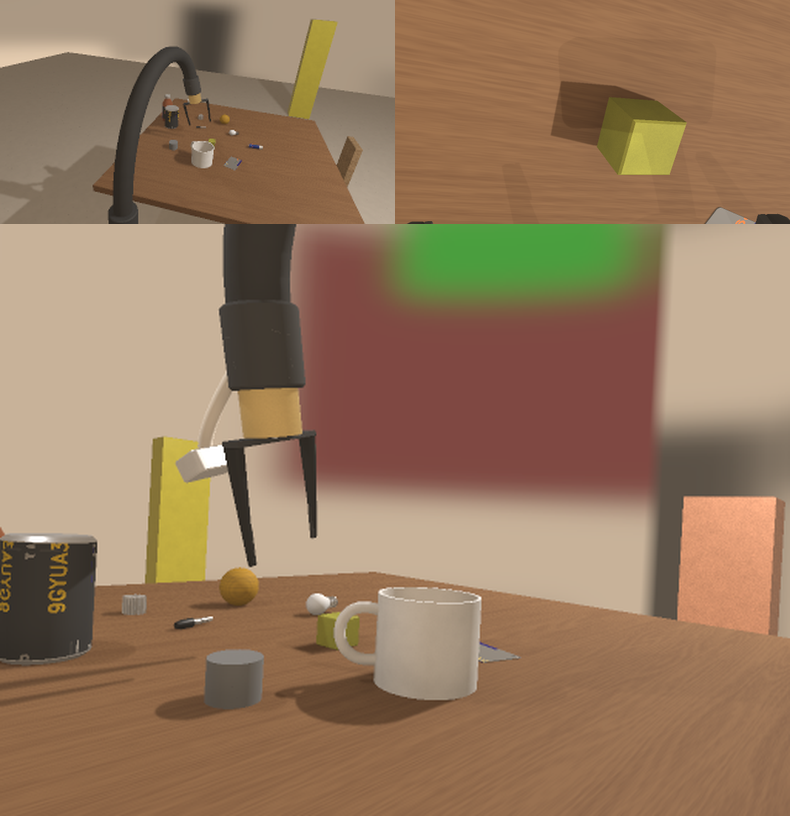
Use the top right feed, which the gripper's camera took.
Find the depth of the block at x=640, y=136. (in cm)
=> Somewhere near 18.8 cm.
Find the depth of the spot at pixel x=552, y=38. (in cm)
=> Somewhere near 18.3 cm.
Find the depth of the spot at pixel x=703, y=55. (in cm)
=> Somewhere near 22.2 cm.
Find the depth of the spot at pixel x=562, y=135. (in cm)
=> Somewhere near 20.9 cm.
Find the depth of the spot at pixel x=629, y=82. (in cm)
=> Somewhere near 21.1 cm.
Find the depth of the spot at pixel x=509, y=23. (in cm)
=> Somewhere near 17.2 cm.
